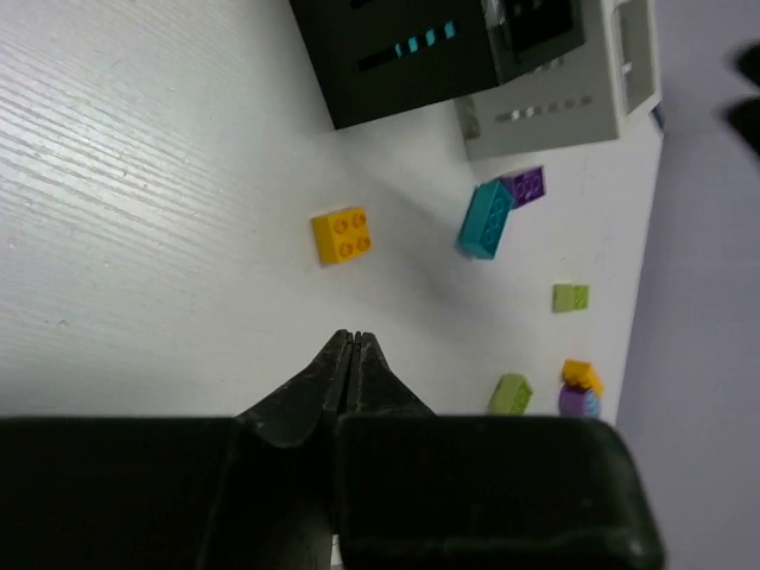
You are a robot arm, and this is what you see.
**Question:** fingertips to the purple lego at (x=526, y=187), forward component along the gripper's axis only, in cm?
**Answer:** 29.3 cm

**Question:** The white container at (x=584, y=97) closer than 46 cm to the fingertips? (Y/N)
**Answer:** Y

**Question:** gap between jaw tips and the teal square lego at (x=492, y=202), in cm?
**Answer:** 31.3 cm

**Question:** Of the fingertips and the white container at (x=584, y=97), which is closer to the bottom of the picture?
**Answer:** the fingertips

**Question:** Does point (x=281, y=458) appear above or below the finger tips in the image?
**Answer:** below

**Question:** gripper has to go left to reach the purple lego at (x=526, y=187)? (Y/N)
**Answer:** N

